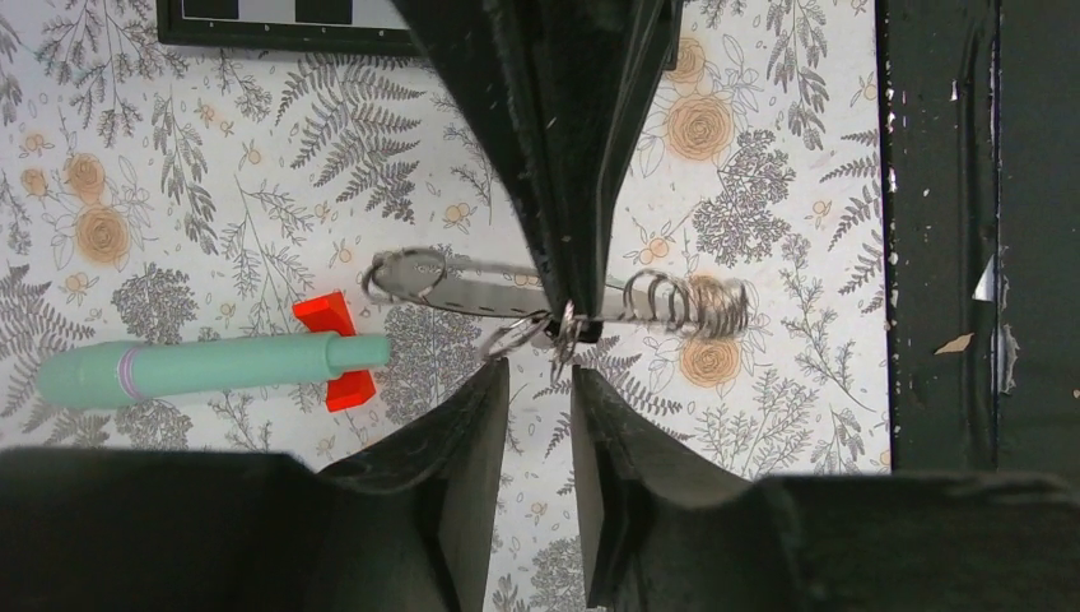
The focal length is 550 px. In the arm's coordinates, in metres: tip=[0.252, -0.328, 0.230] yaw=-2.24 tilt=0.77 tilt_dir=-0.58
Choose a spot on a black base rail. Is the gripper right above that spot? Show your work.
Black base rail: pixel (968, 230)
Where the gripper would land: (566, 305)
Error right in the image ≈ 0.249 m
Error up in the image ≈ 0.049 m
Image right, in the arm's axes = (cos(yaw), sin(yaw)) = (cos(-2.24), sin(-2.24)) = (-0.620, -0.784)
Image up, in the arm's axes = (-sin(yaw), cos(yaw)) = (0.784, -0.620)
Move = error right * image right + error up * image up = 0.249 * (-0.620, -0.784) + 0.049 * (0.784, -0.620) = (-0.116, -0.226) m
New position = tip + move = (0.252, -0.328) + (-0.116, -0.226) = (0.136, -0.554) m
Length of the move = sqrt((-0.116)^2 + (-0.226)^2) = 0.254 m
Lined up (within 0.02 m)? 0.254 >= 0.02, so no
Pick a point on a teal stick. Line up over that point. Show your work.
Teal stick: pixel (204, 370)
Where the gripper would land: (566, 305)
Error right in the image ≈ -0.233 m
Error up in the image ≈ -0.040 m
Image right, in the arm's axes = (cos(yaw), sin(yaw)) = (cos(-2.24), sin(-2.24)) = (-0.620, -0.784)
Image up, in the arm's axes = (-sin(yaw), cos(yaw)) = (0.784, -0.620)
Move = error right * image right + error up * image up = -0.233 * (-0.620, -0.784) + (-0.040) * (0.784, -0.620) = (0.113, 0.207) m
New position = tip + move = (0.252, -0.328) + (0.113, 0.207) = (0.365, -0.121) m
Length of the move = sqrt(0.113^2 + 0.207^2) = 0.236 m
Lined up already (within 0.02 m)? 0.236 >= 0.02, so no
